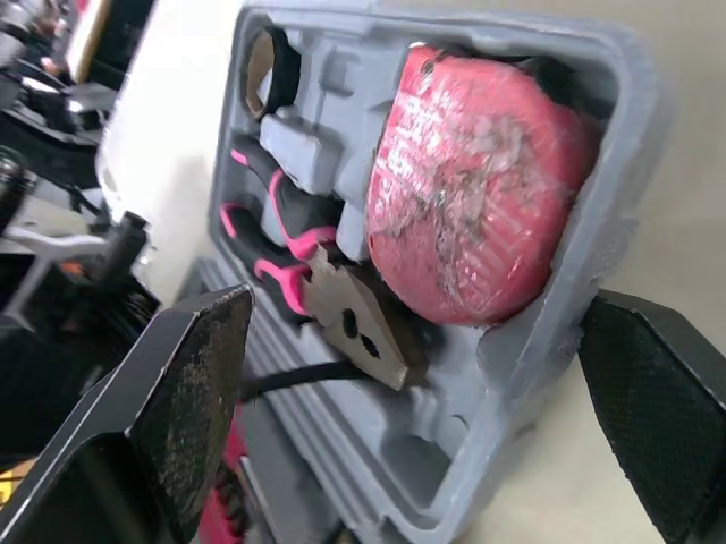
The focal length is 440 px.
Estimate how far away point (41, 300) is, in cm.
22.4
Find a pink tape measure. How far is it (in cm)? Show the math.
Pixel: (475, 194)
Endpoints: (434, 320), (514, 66)
Apparent size = sqrt((514 - 434)^2 + (320 - 66)^2) = 266 px
Physical size ≈ 5.5 cm
Depth = focal length * physical size / apparent size = 440 * 5.5 / 266 = 9.1 cm
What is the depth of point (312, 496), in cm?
14.8
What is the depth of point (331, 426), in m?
0.142
